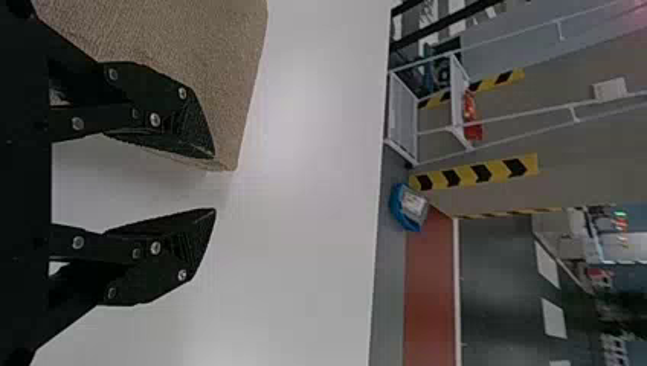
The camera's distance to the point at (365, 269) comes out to 0.45 m.
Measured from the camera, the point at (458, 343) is 2.57 m away.
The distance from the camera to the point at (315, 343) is 0.35 m.
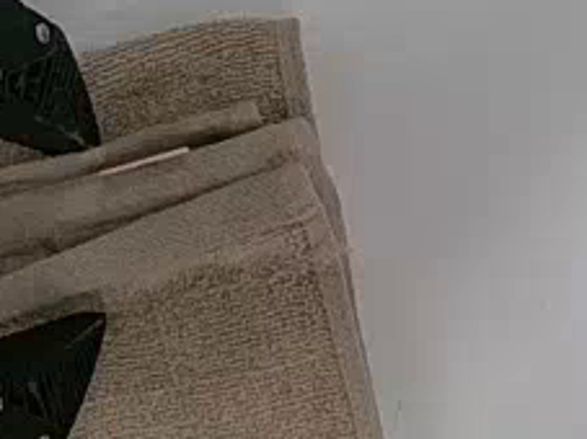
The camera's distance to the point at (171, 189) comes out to 0.19 m.
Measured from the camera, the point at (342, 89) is 0.21 m away.
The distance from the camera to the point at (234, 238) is 0.19 m.
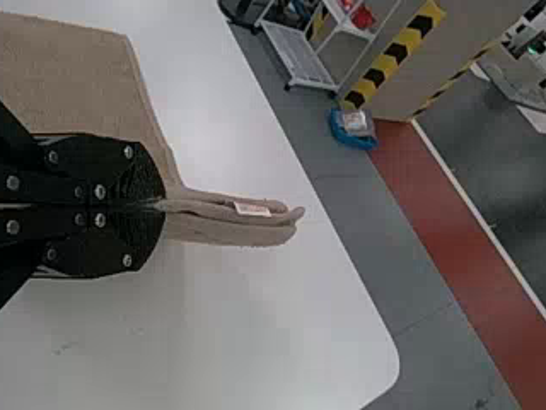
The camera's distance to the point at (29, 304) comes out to 0.27 m.
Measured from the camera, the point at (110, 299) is 0.30 m away.
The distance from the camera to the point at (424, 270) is 1.94 m.
